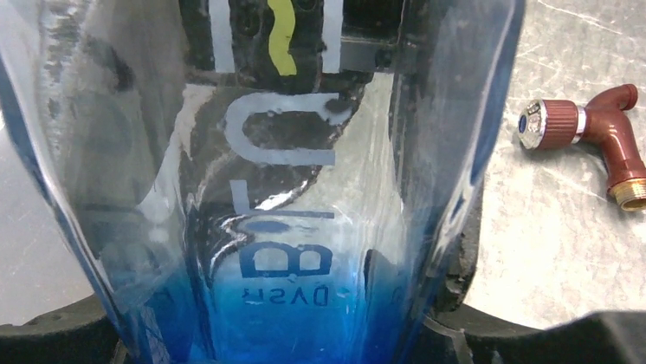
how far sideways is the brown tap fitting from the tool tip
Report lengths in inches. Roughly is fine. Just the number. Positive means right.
8

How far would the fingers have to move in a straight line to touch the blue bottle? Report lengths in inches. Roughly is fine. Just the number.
3

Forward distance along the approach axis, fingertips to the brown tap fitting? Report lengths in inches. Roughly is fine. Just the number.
6

